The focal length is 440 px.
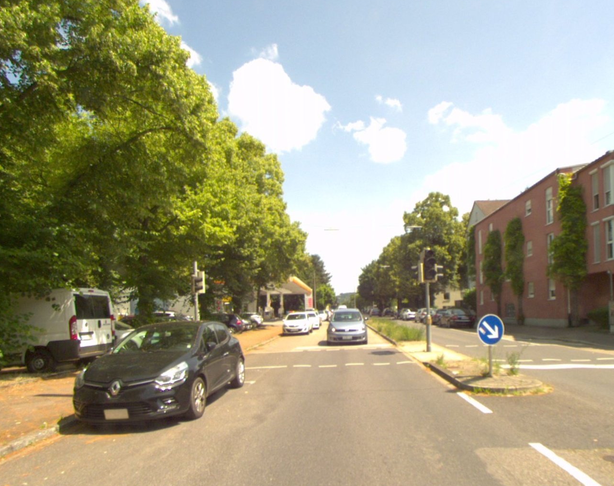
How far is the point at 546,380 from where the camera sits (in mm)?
8840

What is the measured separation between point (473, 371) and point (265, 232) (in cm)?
1990

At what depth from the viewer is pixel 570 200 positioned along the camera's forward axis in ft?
79.6

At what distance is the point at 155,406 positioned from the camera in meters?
5.64

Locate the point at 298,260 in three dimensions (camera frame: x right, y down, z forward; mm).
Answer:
(-539, 1498, 35736)

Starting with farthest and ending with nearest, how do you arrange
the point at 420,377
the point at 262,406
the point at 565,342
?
the point at 565,342, the point at 420,377, the point at 262,406

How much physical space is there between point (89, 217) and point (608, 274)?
78.2ft

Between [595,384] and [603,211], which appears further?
[603,211]

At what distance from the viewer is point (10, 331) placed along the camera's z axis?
413 inches

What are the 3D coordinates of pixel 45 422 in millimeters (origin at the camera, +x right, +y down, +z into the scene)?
(-4136, 2856, 6878)

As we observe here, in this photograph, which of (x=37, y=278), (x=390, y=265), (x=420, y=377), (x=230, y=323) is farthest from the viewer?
(x=390, y=265)

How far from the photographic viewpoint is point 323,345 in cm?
1915

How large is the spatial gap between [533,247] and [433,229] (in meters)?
26.8

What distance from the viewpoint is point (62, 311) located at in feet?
36.8

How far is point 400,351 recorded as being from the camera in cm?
1602

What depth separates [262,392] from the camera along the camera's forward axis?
8.87 metres

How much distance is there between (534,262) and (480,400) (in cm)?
2444

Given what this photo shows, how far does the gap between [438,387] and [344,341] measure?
400 inches

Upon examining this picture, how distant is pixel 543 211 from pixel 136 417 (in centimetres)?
2791

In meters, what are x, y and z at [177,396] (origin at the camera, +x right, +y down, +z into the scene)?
(-1.78, 2.14, 5.94)

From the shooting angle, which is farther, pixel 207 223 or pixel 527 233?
pixel 527 233

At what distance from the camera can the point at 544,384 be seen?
8.37 meters

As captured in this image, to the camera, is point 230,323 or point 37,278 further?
point 230,323
